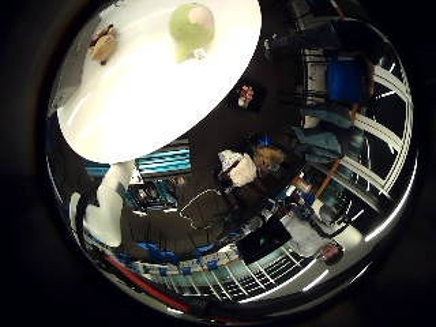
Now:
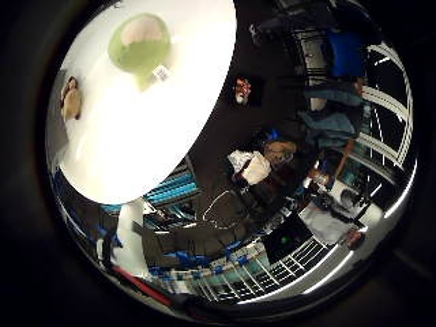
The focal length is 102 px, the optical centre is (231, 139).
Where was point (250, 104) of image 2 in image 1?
[249, 109]
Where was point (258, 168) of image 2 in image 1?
[245, 170]
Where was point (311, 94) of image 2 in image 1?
[306, 112]
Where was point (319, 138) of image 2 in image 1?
[306, 153]
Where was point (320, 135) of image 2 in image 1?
[308, 151]
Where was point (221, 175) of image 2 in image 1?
[208, 172]
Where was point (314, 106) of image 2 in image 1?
[307, 124]
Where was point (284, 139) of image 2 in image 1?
[274, 147]
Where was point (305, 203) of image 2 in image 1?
[285, 211]
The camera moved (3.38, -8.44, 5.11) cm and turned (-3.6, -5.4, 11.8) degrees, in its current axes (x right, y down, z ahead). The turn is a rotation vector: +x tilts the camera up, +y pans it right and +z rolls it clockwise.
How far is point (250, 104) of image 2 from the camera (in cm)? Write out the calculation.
Same point in image 1: (249, 109)
Lens distortion: small
Corrected for the turn = (249, 109) rotated by (3.6, 5.4, -11.8) degrees = (252, 97)
Parallax in y = 97 - 104 = -7 px, too small to triangulate
Depth ~ 103.8 cm
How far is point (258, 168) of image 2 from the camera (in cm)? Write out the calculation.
Same point in image 1: (245, 170)
Lens distortion: small
Corrected for the turn = (245, 170) rotated by (3.6, 5.4, -11.8) degrees = (260, 159)
Parallax in y = 159 - 168 = -9 px, too small to triangulate
Depth ~ 110.7 cm
